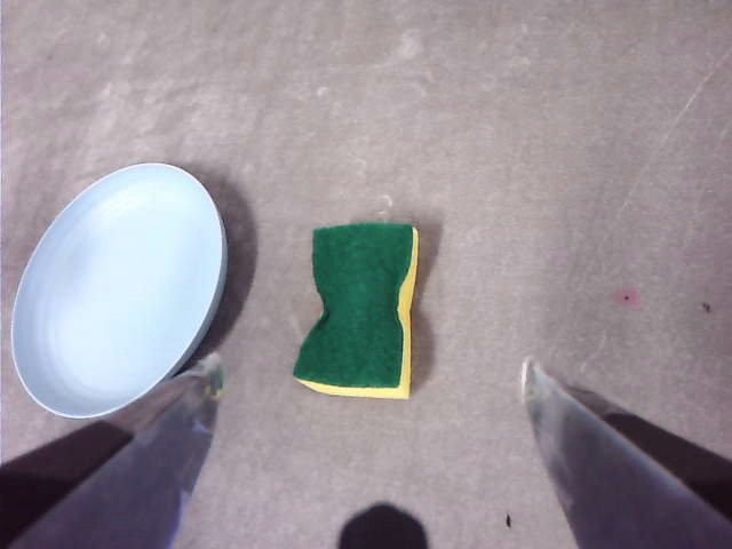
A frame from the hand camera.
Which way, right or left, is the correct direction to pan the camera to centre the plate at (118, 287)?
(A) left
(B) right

A

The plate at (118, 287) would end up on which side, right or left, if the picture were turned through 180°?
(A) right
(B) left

A

